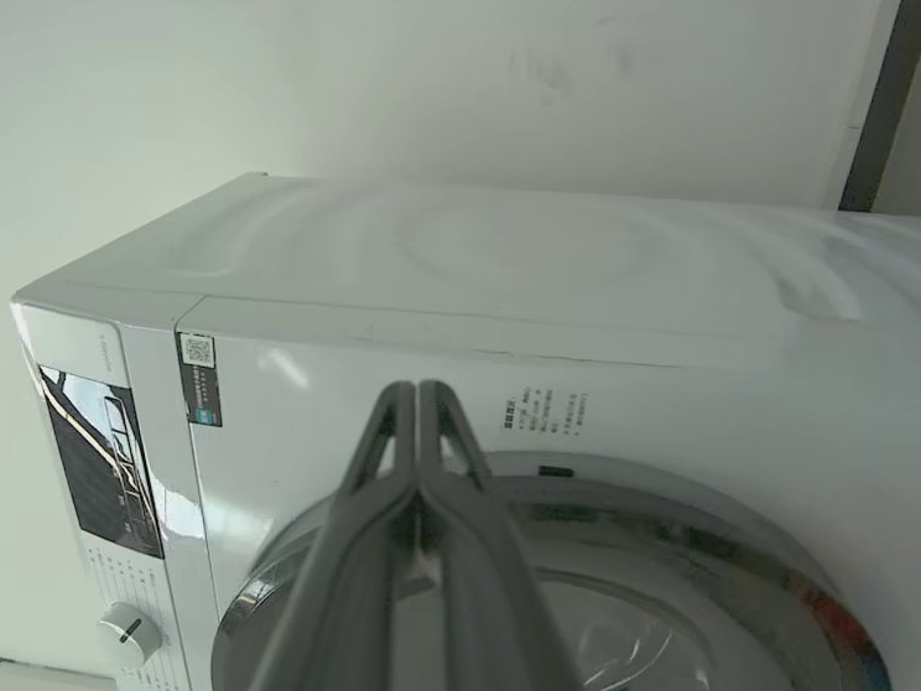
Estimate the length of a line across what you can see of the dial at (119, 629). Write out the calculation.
Actual span ≈ 5.0 cm
Opposite edges: (105, 613), (146, 658)
Span in the image = √((146 − 105)² + (658 − 613)²) = 61 px
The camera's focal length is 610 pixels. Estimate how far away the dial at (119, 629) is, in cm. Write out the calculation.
Depth = focal length × actual span ÷ span in the image = 610 × 5.0 ÷ 61 = 50.0 cm
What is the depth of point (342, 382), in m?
0.365
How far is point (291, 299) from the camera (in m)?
0.404
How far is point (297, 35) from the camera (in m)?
0.817
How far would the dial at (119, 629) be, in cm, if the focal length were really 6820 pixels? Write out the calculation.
Depth = focal length × actual span ÷ span in the image = 6820 × 5.0 ÷ 61 = 559.0 cm
